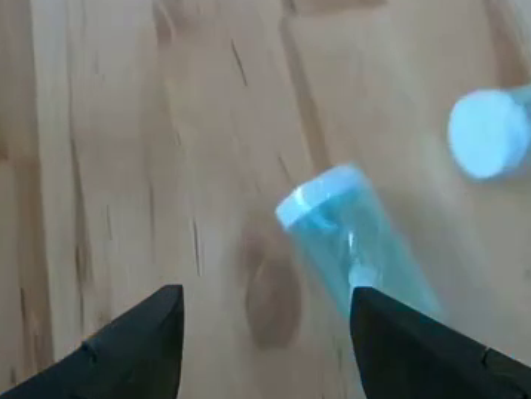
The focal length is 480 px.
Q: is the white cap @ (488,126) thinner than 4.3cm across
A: yes
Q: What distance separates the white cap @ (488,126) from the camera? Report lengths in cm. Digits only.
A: 14.7
